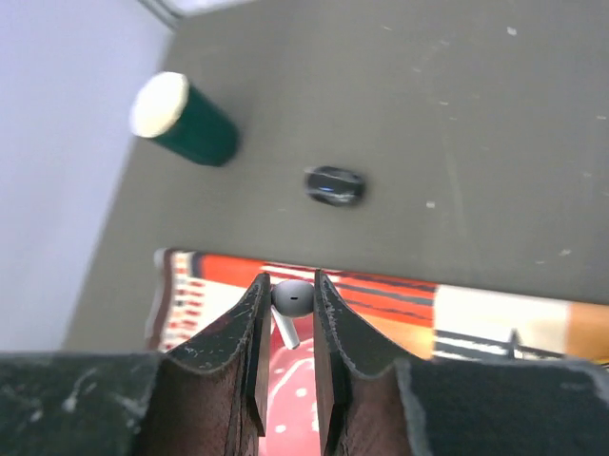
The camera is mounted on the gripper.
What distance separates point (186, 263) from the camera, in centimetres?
Around 47.4cm.
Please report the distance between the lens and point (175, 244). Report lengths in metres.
Around 0.517m.
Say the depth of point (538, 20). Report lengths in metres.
Around 0.349m.
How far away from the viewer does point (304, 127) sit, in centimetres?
Around 45.7cm.
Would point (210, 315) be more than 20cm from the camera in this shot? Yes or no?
Yes.
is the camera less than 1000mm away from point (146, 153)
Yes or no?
Yes.
